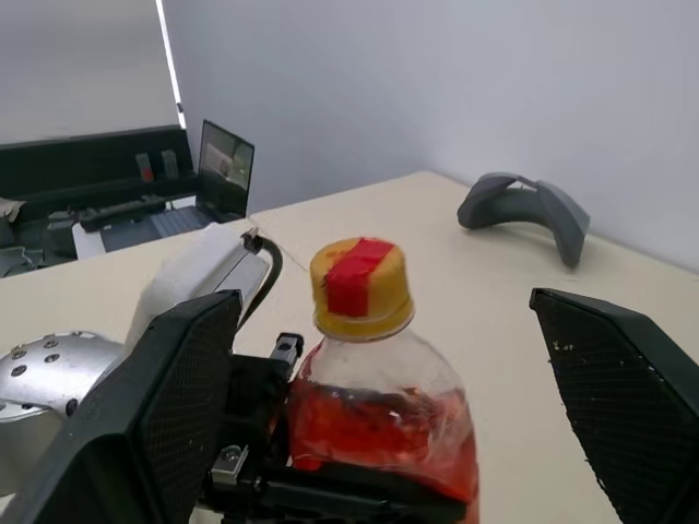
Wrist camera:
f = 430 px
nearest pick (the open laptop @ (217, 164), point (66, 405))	Point (66, 405).
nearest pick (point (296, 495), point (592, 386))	Point (592, 386).
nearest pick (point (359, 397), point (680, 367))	Point (680, 367).
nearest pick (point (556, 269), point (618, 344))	Point (618, 344).
